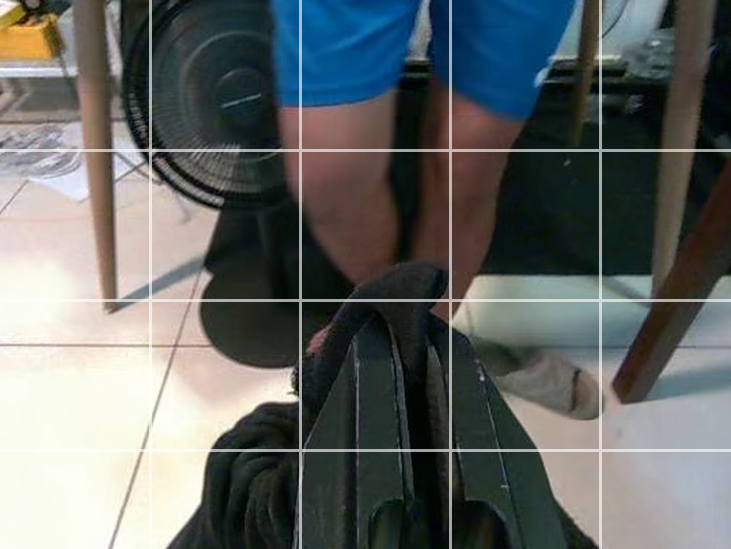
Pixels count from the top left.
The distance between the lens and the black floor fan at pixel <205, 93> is 29.3 inches.
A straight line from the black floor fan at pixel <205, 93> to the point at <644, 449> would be 32.7 inches long.
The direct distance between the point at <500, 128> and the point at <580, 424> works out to 20.7 inches.
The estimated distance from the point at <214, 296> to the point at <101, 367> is 9.2 inches.
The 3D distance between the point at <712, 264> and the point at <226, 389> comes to 28.7 inches.
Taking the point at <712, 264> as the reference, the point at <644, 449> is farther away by 6.4 inches.
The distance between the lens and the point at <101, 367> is 37.6 inches.
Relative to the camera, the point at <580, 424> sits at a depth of 34.8 inches.
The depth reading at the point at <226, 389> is 36.3 inches.
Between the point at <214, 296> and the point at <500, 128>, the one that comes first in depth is the point at <500, 128>.
